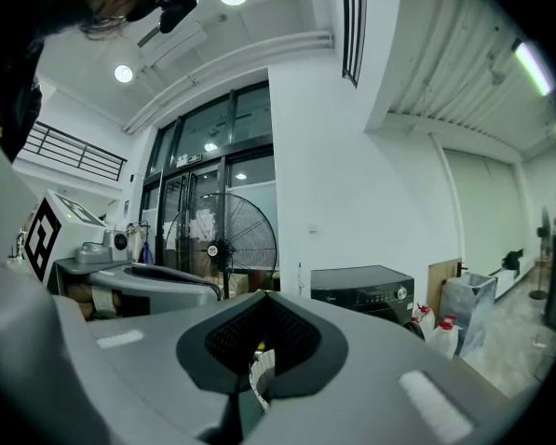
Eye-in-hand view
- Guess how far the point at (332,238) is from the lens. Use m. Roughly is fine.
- approximately 1.39 m
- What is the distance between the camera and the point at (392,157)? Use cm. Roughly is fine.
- approximately 134 cm
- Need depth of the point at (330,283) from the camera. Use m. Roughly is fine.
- approximately 0.75 m
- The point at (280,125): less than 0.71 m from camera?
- no
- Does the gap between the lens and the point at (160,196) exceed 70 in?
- yes
